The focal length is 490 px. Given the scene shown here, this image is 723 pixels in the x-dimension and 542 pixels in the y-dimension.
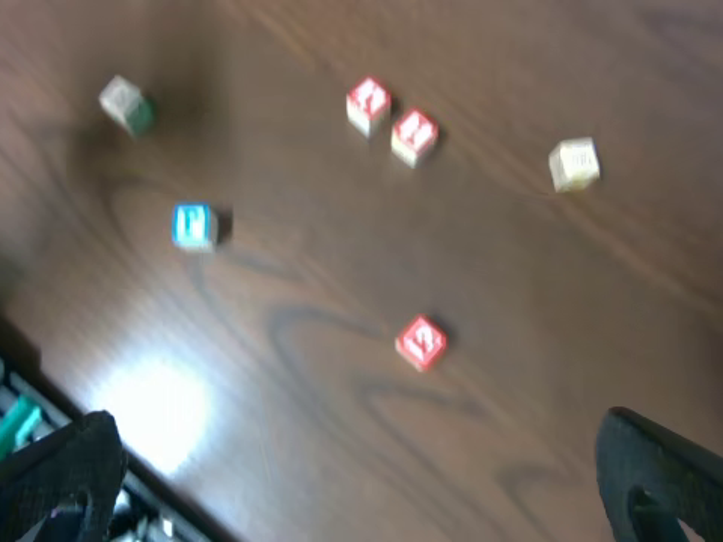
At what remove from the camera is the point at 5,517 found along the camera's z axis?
6.8 cm

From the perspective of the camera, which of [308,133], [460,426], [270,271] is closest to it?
[460,426]

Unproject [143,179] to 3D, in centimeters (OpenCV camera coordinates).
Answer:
(-20.7, -8.6, 45.8)

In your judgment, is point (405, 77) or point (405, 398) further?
point (405, 77)

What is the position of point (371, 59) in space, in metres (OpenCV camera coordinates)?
(0.010, -0.211, 0.486)

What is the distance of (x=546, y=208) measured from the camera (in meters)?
0.452

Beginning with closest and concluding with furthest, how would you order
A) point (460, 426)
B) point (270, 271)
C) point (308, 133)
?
point (460, 426) < point (270, 271) < point (308, 133)

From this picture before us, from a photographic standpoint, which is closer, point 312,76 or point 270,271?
point 270,271

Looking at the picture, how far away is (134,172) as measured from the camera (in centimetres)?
46.0

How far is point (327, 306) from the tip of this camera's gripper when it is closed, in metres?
0.338

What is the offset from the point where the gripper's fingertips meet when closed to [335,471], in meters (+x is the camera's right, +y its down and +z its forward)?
(-0.020, 0.131, 0.307)

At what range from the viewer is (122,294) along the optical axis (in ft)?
1.424

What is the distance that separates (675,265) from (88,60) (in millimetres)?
598

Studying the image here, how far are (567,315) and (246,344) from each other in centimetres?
28.1

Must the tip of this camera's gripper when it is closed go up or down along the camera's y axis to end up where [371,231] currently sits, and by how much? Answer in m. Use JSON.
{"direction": "up", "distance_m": 0.071}

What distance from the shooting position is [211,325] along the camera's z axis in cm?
42.8

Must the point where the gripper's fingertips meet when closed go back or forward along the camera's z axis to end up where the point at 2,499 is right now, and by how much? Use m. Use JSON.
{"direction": "back", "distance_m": 0.027}

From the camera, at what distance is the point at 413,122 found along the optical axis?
0.437 metres

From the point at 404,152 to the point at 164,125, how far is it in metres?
0.234

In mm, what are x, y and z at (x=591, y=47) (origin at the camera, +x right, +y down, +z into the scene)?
(230, -224, 490)

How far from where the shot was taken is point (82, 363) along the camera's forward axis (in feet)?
1.379

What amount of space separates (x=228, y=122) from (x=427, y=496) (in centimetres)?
38.2

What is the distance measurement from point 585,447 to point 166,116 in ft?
1.587

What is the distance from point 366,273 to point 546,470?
0.724 ft

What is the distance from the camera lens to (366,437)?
40.8 centimetres

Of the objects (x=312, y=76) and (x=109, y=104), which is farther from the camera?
(x=312, y=76)

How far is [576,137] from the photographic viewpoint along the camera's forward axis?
468mm
